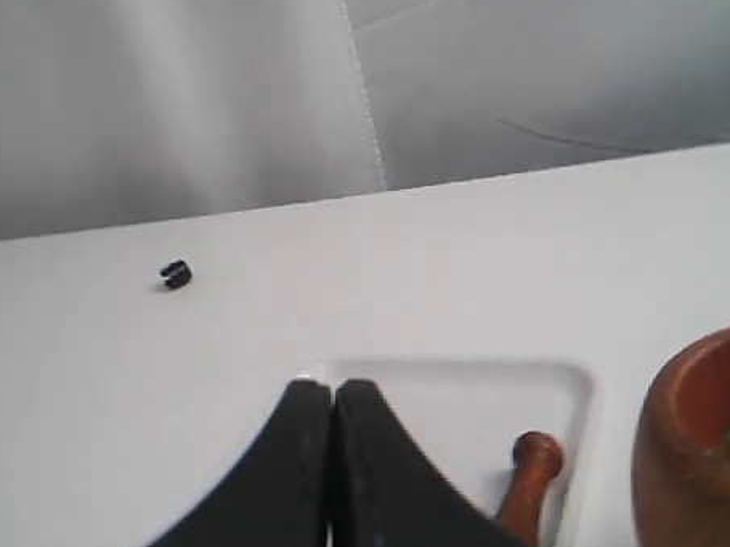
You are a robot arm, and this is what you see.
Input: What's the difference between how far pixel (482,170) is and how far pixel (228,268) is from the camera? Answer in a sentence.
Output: The depth gap between pixel (228,268) and the farther pixel (482,170) is 12.5 cm.
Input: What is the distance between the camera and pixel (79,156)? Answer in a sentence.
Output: The range from the camera to pixel (79,156) is 92.8 cm.
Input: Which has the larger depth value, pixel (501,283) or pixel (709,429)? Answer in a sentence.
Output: Of the two, pixel (501,283) and pixel (709,429), the farther is pixel (501,283).
